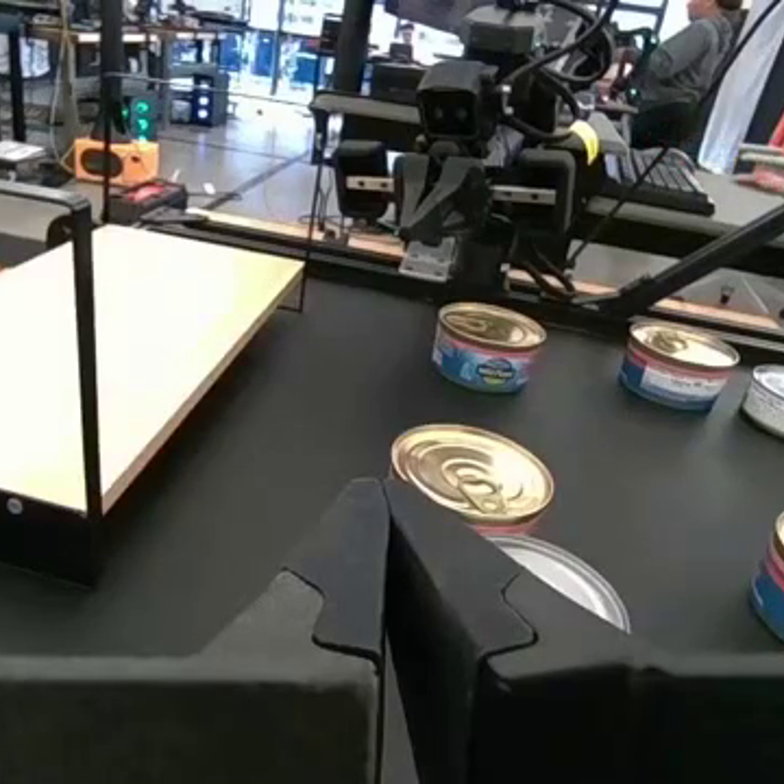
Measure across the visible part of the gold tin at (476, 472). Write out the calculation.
Real size ≈ 8.6 cm
Opposite edges: (409, 429), (539, 513)
Size in the image = √((539 - 409)² + (513 - 429)²) = 155 px
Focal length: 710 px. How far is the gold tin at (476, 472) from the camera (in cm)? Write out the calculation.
Distance = focal length · real size / size in the image = 710 · 8.6 / 155 = 39.4 cm
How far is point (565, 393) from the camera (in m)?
0.58
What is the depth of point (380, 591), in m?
0.07
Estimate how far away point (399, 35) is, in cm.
108.5
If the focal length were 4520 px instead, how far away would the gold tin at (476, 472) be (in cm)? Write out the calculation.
Distance = focal length · real size / size in the image = 4520 · 8.6 / 155 = 250.8 cm
